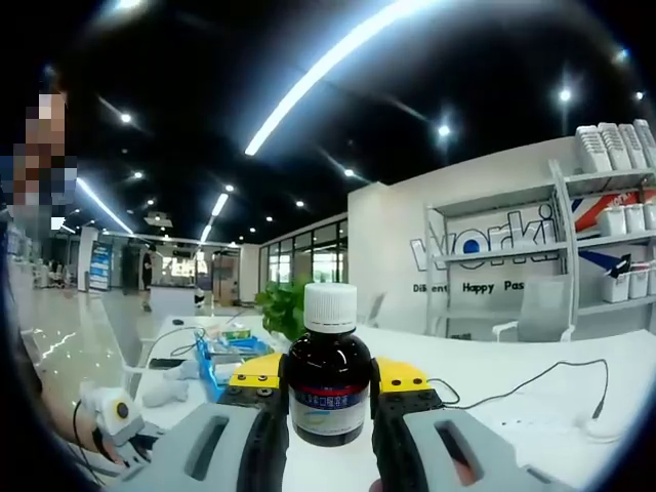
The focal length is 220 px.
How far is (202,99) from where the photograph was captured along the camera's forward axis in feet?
5.256

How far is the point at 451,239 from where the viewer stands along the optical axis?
2.447 metres

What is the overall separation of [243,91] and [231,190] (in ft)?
7.591

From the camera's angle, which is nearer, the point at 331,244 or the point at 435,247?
the point at 435,247

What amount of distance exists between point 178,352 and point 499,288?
108.04 inches

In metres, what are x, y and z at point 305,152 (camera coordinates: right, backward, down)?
(-0.439, -2.855, -1.443)

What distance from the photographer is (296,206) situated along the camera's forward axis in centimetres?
476.8

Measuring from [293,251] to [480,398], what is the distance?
20.263 ft

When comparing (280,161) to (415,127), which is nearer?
(415,127)

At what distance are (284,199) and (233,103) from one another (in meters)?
2.690

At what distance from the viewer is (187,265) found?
5.362 meters

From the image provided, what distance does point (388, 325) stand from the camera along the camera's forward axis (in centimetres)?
303.5

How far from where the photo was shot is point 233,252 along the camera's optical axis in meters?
6.561

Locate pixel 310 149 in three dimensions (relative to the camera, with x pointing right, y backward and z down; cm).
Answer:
(-37.2, -278.4, -145.6)

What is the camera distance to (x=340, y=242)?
476.2 cm

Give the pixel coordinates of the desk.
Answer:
[534, 387]

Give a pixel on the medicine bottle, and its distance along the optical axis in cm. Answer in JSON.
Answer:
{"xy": [329, 366], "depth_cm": 8.9}

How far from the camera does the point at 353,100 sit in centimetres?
188.7

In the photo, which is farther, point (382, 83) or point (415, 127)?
point (415, 127)
